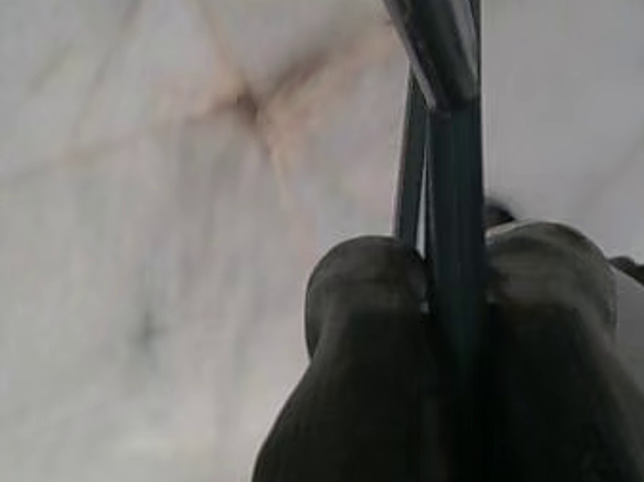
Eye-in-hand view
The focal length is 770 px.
Of the spot at pixel x=346, y=182 and the spot at pixel x=492, y=306, nearest the camera position is the spot at pixel x=492, y=306.
In camera coordinates, the spot at pixel x=595, y=146 has a depth of 561 mm.
The distance from the camera to the spot at pixel x=96, y=226 is 654 mm.
The spot at pixel x=432, y=69 lies at roughly 68 mm from the camera.
